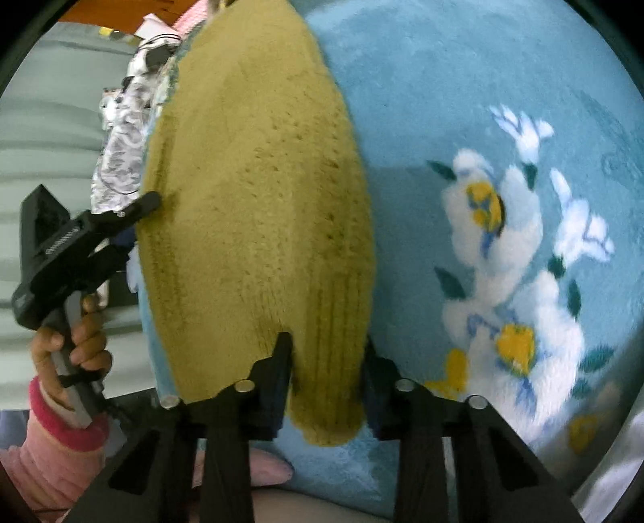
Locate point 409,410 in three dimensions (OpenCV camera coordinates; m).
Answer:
(0.026, 0.040, 0.063)

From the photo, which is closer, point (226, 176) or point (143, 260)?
point (226, 176)

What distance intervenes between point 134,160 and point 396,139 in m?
0.685

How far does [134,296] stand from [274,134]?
3.496ft

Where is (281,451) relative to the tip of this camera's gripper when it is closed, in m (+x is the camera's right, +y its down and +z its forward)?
(-0.032, 0.099, 0.025)

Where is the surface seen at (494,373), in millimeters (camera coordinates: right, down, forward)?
(75, 43, 83)

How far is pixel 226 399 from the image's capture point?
66mm

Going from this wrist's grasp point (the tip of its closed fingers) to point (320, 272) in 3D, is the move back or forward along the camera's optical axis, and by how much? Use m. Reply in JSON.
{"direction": "back", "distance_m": 0.027}

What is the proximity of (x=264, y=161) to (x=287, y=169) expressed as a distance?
0.82 inches

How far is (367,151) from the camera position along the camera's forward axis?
11.7cm

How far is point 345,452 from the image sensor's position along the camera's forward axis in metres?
0.124

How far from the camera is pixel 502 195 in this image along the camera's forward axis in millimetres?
82

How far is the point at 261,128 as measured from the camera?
0.129 metres

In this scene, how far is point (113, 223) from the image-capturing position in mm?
146

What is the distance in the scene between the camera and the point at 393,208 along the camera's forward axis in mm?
110

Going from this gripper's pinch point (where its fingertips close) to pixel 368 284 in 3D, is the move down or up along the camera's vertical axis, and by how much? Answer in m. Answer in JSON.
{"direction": "up", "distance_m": 0.033}

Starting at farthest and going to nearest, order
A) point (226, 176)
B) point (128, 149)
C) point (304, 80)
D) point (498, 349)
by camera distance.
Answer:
point (128, 149) > point (226, 176) > point (304, 80) > point (498, 349)

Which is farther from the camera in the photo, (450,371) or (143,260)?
(143,260)

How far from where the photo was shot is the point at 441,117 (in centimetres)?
9.3

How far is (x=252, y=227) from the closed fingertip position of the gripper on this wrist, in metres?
0.075

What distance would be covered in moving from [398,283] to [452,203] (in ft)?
0.146

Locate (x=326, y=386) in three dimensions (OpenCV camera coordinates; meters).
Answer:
(0.002, 0.049, 0.102)

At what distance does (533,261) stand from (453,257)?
0.037 m

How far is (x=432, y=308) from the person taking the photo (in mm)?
101

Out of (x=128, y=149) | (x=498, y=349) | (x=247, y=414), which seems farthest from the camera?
(x=128, y=149)

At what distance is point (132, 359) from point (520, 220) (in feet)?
3.971

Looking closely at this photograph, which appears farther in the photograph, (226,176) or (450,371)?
(226,176)
